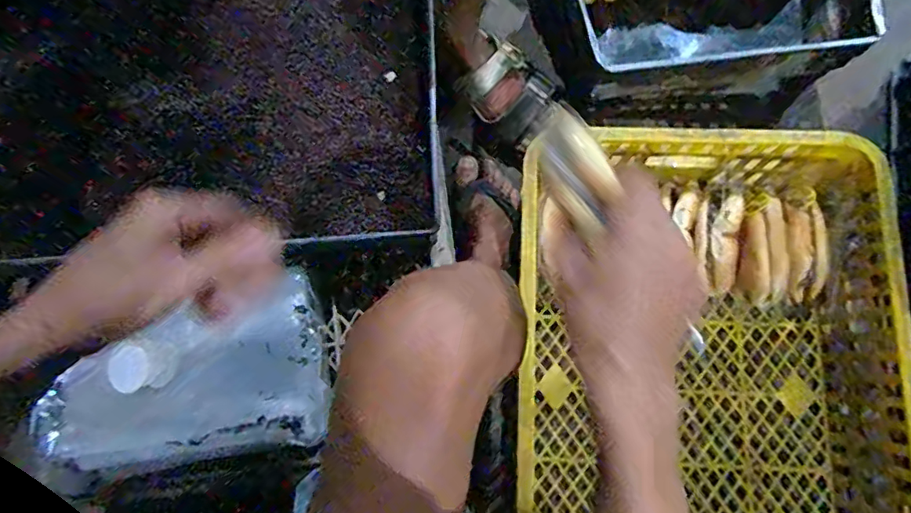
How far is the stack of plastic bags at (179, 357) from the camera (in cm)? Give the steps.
Edges: (31, 413), (328, 374)
Real span ≈ 26.0 cm
Apparent span = √((328 - 31)² + (413 - 374)²) = 300 px
Focal length ≈ 550 px
Depth = focal length × real span / apparent span = 550 × 26.0 / 300 = 47.7 cm
